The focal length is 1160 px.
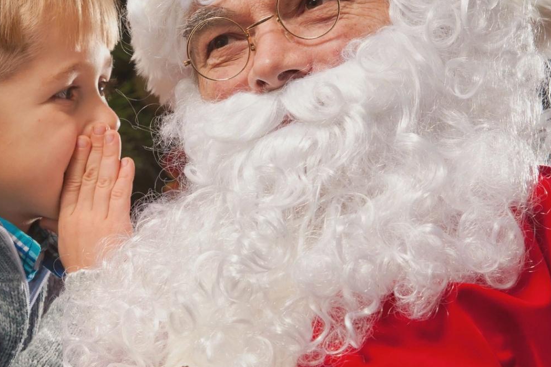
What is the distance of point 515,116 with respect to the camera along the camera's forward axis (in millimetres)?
1908

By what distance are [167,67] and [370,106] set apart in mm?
448

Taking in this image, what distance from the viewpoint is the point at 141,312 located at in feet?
5.72

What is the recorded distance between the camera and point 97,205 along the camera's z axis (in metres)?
1.84

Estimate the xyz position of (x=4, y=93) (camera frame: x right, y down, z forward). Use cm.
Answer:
(-43, -14, 182)

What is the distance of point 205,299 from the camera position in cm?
170

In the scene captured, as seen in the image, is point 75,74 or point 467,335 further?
point 75,74

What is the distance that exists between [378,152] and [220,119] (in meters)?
0.25

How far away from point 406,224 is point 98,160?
1.67 feet

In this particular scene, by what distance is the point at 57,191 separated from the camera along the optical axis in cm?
186

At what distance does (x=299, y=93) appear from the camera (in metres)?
1.77

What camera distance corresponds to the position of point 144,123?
9.96ft

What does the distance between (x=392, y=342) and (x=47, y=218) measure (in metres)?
0.64

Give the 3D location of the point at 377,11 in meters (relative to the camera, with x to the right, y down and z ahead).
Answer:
(0.16, -0.27, 1.87)

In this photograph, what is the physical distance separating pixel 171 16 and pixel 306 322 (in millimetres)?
613

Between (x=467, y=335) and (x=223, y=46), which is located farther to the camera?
(x=223, y=46)

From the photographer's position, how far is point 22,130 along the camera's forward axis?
182 cm

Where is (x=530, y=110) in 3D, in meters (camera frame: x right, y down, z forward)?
(0.40, -0.12, 1.93)

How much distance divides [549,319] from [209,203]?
56 cm

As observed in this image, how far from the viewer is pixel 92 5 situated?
1.93m
